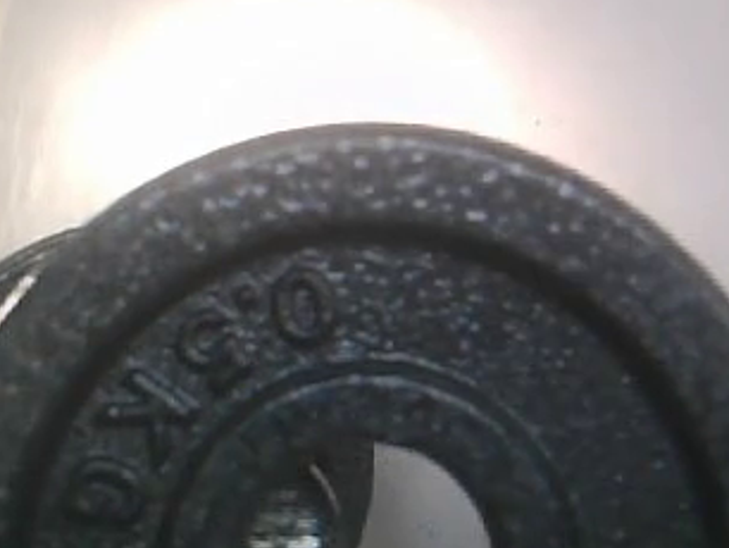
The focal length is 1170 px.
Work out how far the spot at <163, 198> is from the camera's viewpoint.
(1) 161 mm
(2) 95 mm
2
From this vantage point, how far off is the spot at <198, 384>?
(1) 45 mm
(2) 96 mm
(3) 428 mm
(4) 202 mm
2
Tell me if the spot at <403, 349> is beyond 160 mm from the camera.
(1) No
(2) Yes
1
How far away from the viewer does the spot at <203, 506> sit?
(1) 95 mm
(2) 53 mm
1
